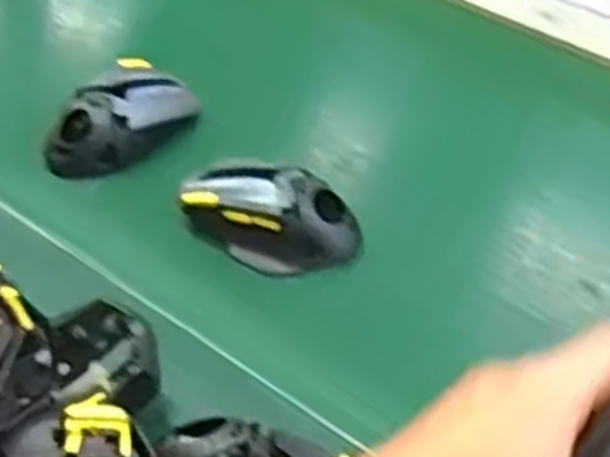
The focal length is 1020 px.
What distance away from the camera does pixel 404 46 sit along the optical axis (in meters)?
1.584

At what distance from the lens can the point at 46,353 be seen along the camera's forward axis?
0.519 metres

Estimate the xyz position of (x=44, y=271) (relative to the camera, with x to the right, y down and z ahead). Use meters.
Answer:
(-0.169, 0.028, 0.656)

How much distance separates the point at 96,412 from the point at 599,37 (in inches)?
20.32

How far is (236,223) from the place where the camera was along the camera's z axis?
638 mm

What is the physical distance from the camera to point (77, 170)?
68.7cm

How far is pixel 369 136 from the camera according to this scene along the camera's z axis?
1625mm

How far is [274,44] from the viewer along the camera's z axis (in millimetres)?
1512

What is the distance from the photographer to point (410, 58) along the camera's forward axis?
5.217 feet

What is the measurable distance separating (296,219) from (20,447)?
0.775 ft

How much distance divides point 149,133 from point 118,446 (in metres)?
0.293

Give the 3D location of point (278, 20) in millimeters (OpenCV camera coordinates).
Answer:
(-40, -293, 1498)

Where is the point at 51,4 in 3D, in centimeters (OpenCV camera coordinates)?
(-31.5, -27.3, 128.4)

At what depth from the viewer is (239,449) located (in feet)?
1.555

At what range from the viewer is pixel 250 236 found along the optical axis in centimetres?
64.7
